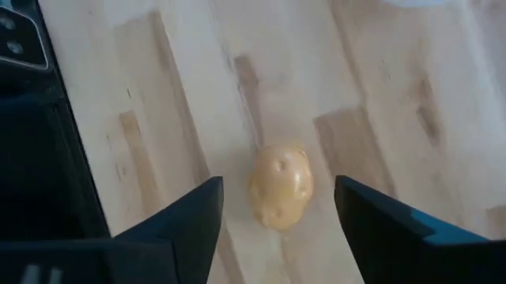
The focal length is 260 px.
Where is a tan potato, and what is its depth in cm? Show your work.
Pixel: (281, 185)
Edge pixels: (281, 145), (281, 230)
Size in pixels = 230 - 145 = 85 px
Actual size ≈ 5.8 cm
Distance = focal length * actual size / size in pixels = 260 * 5.8 / 85 = 17.7 cm
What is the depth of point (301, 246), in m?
0.193
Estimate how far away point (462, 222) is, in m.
0.185
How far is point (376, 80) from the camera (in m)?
0.187
